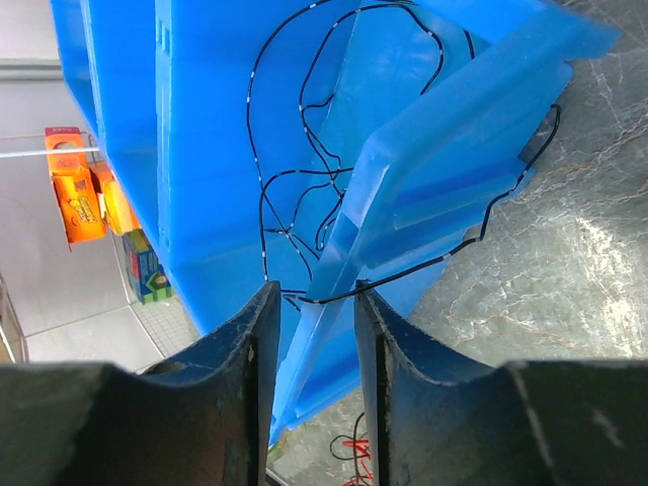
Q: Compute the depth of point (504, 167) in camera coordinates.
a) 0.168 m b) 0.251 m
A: a
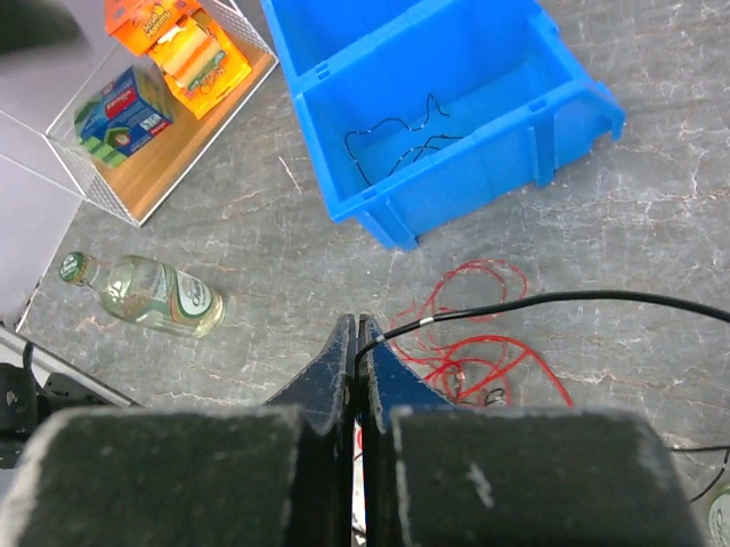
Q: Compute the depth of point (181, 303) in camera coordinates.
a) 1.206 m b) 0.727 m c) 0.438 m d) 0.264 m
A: c
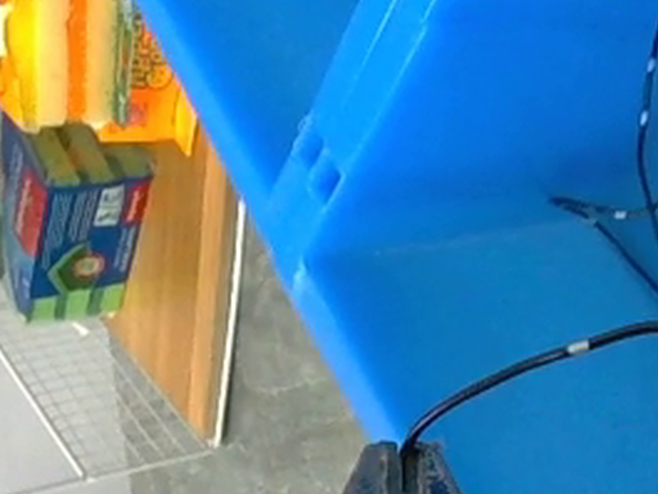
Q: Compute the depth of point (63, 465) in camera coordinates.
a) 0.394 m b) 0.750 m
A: b
